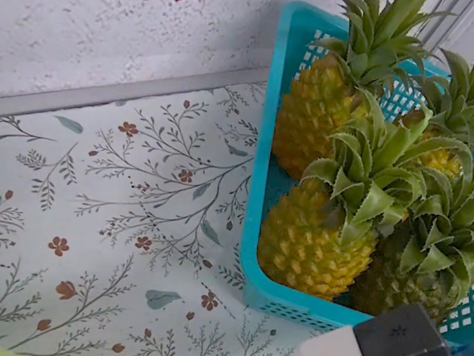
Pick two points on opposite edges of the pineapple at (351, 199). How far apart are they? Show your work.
True size ≈ 7.8 cm
Edges: (309, 165), (389, 231)
Apparent size = √((389 − 309)² + (231 − 165)²) = 104 px
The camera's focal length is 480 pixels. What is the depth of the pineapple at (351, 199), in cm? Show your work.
Depth = focal length × true size ÷ apparent size = 480 × 7.8 ÷ 104 = 36.0 cm
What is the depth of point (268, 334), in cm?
45.7
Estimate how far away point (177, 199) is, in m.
0.486
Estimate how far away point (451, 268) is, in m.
0.388
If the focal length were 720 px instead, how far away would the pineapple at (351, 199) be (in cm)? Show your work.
Depth = focal length × true size ÷ apparent size = 720 × 7.8 ÷ 104 = 54.0 cm
